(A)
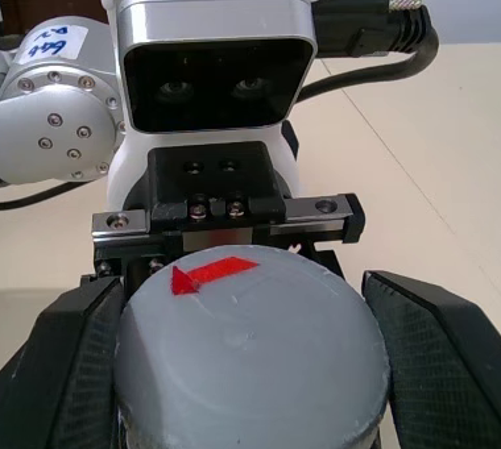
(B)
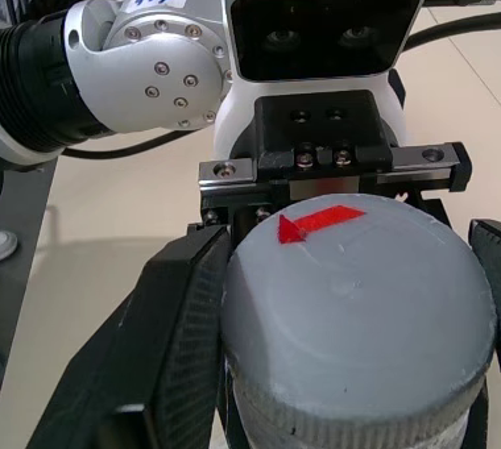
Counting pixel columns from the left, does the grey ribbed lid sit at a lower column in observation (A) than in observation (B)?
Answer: yes
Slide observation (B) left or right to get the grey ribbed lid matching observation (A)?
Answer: left
